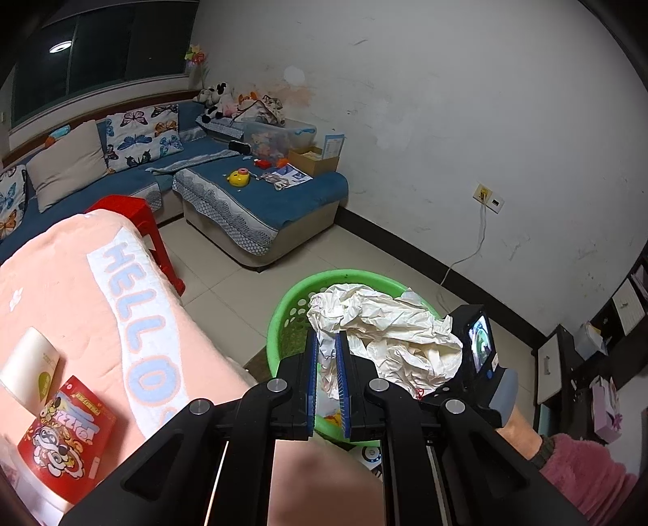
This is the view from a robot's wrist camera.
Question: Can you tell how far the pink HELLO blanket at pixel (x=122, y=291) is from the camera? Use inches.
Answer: Around 9.4 inches.

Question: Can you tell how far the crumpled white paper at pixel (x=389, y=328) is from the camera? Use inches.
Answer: Around 5.2 inches.

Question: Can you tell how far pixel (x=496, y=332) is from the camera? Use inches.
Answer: Around 49.7 inches.

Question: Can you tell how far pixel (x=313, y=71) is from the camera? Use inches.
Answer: Around 47.1 inches.

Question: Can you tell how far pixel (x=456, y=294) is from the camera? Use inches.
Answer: Around 55.9 inches.

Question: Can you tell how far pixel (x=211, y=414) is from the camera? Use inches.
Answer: Around 2.4 inches.

